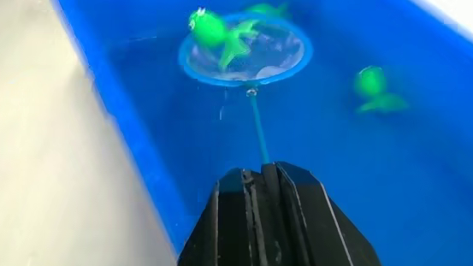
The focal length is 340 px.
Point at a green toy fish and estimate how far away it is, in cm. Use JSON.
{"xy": [210, 32], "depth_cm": 19.8}
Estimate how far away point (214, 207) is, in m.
0.069
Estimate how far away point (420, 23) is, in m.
0.212
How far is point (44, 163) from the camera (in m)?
0.230
